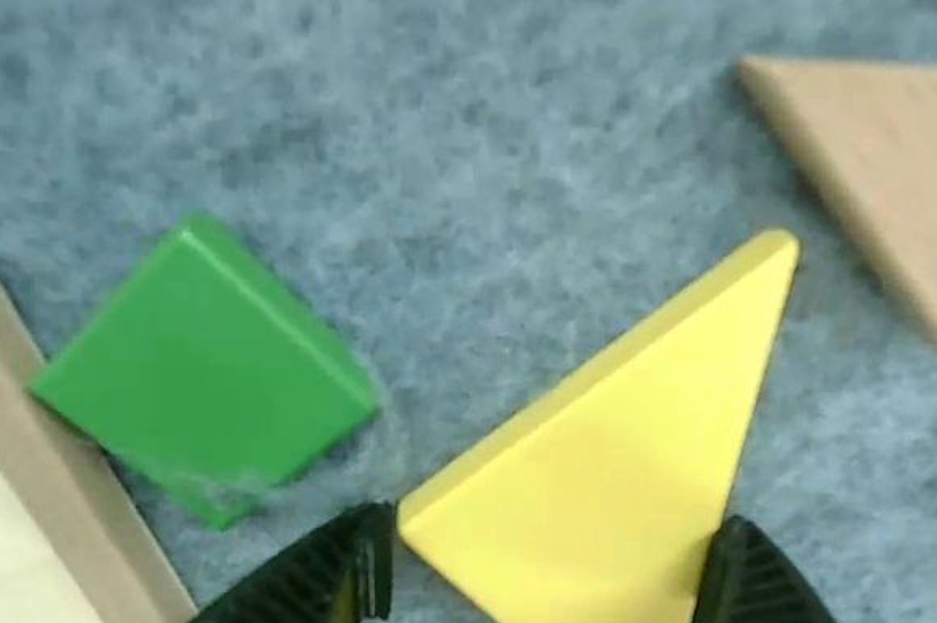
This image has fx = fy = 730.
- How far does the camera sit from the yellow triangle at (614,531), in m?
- 0.109 m from the camera.
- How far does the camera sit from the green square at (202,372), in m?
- 0.098 m from the camera.
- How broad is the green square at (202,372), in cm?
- Something like 3.4 cm.
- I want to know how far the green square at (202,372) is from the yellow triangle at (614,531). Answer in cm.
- roughly 6.4 cm
